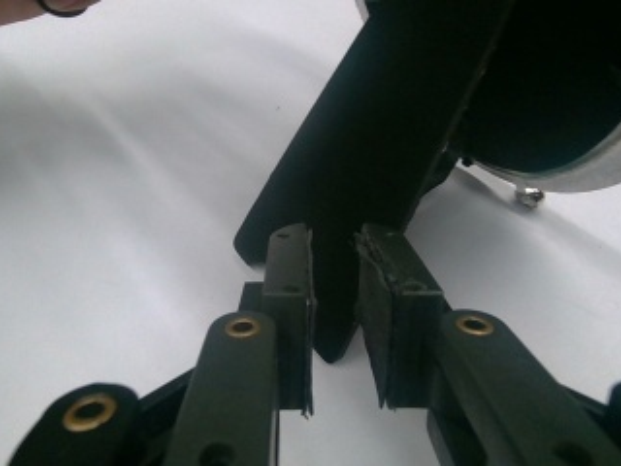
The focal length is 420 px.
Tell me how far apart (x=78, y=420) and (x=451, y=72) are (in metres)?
0.124

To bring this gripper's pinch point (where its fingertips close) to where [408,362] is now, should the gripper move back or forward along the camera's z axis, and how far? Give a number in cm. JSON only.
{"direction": "back", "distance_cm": 3.7}

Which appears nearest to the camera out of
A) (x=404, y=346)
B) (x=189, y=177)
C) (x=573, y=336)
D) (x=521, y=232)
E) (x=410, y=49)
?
(x=404, y=346)

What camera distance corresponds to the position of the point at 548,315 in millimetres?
165

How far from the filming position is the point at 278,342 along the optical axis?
0.074 metres

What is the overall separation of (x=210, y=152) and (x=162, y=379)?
0.124m

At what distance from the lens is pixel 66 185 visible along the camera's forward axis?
214mm

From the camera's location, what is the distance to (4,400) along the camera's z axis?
147 millimetres

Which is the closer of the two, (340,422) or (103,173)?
(340,422)

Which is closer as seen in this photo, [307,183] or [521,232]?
[307,183]

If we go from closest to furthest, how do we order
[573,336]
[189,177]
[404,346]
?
1. [404,346]
2. [573,336]
3. [189,177]

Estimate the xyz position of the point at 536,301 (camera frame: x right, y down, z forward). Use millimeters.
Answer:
(89, 27, 168)

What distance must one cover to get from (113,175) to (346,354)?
15.2cm

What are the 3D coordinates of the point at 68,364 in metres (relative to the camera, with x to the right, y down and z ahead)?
(-0.091, 0.049, 0.155)

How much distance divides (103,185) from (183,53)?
13.2 cm

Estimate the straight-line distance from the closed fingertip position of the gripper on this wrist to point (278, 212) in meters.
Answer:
0.044

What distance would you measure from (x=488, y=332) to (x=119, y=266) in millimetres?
160

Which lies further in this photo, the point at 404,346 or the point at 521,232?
the point at 521,232

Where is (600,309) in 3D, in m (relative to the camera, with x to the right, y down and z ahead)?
(0.112, 0.030, 0.166)

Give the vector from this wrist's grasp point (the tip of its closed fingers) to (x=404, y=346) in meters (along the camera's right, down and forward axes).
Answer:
(0.011, 0.014, -0.037)

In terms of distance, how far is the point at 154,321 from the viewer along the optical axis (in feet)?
0.541

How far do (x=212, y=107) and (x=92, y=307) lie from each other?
0.139 m

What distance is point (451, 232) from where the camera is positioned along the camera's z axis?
0.191m

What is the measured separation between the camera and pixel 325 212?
0.445ft

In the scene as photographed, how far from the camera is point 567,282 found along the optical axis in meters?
0.174

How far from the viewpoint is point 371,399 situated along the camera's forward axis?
0.146 meters

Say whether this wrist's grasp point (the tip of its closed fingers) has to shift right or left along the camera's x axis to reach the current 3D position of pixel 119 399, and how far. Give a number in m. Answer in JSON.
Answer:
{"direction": "left", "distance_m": 0.031}
